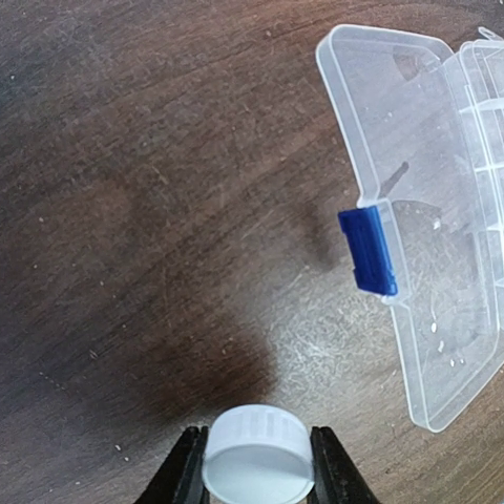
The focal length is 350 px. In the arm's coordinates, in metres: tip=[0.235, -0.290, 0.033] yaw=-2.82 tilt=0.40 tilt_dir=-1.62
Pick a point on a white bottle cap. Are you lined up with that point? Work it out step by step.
White bottle cap: pixel (257, 462)
Spot straight below the gripper: (258, 445)
Offset right in the picture ≈ -0.003 m
Offset up in the picture ≈ 0.007 m, ignoring height (the point only appears below the landing spot because of the viewpoint)
Picture right, in the arm's axes = (cos(yaw), sin(yaw)) = (cos(-2.82), sin(-2.82)) = (-0.949, -0.316)
Picture up, in the arm's axes = (-sin(yaw), cos(yaw)) = (0.316, -0.949)
Move = offset right · picture right + offset up · picture up = -0.003 · (-0.949, -0.316) + 0.007 · (0.316, -0.949) = (0.005, -0.006) m
Goal = tip + move = (0.235, -0.290) + (0.005, -0.006) = (0.240, -0.296) m
Length of the move = √(0.005² + (-0.006)²) = 0.008 m
Lined up (within 0.02 m)? 0.008 < 0.02, so yes
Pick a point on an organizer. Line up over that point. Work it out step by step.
Organizer: pixel (462, 228)
Spot straight below the gripper: (258, 445)
Offset right in the picture ≈ 0.085 m
Offset up in the picture ≈ 0.065 m
Picture right, in the arm's axes = (cos(yaw), sin(yaw)) = (cos(-2.82), sin(-2.82)) = (-0.949, -0.316)
Picture up, in the arm's axes = (-sin(yaw), cos(yaw)) = (0.316, -0.949)
Move = offset right · picture right + offset up · picture up = 0.085 · (-0.949, -0.316) + 0.065 · (0.316, -0.949) = (-0.060, -0.089) m
Goal = tip + move = (0.235, -0.290) + (-0.060, -0.089) = (0.175, -0.379) m
Length of the move = √((-0.060)² + (-0.089)²) = 0.107 m
Lined up before moving (within 0.02 m)? 0.107 ≥ 0.02, so no
